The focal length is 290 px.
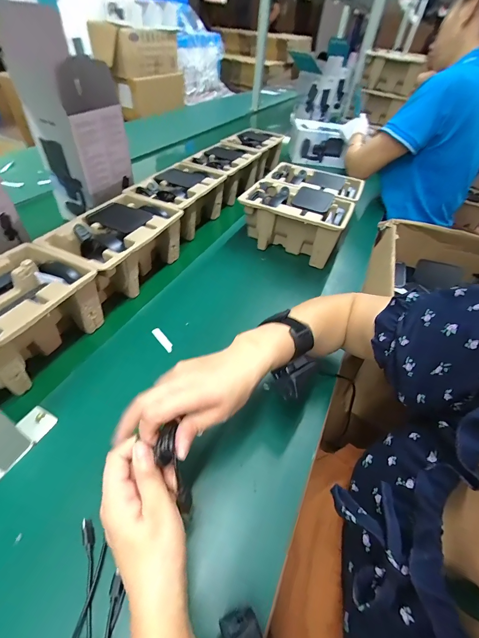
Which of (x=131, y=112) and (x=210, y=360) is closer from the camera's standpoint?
(x=210, y=360)

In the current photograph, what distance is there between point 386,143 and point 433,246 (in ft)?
1.036

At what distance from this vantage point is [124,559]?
198 mm

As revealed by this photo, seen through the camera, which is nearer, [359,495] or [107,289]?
[359,495]

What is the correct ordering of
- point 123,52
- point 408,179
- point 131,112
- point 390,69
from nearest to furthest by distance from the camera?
point 408,179 < point 390,69 < point 123,52 < point 131,112

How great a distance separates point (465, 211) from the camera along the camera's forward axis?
3.978 ft

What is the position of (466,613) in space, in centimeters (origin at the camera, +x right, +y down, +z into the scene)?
(12.5, 16.3, 15.8)

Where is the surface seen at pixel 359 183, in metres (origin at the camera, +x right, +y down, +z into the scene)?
(0.304, -0.343, 0.726)

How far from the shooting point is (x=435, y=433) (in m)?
0.241

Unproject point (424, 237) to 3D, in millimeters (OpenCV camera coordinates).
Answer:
(469, -206, 727)

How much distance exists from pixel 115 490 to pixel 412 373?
0.274 metres

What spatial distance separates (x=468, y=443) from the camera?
0.194m

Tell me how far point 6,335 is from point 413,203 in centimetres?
101.8

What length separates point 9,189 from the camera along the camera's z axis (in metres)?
0.820

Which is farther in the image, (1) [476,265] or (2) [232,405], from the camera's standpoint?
(1) [476,265]

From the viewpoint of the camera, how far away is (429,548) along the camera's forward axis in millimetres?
189

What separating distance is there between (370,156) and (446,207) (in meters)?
0.273

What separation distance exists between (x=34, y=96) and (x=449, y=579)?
83.3cm

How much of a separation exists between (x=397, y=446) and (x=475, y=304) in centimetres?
14.2

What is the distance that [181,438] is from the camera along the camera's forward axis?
247 mm

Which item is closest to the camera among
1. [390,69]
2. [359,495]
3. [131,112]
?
[359,495]

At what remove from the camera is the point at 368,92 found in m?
1.172

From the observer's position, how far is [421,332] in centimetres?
27.0
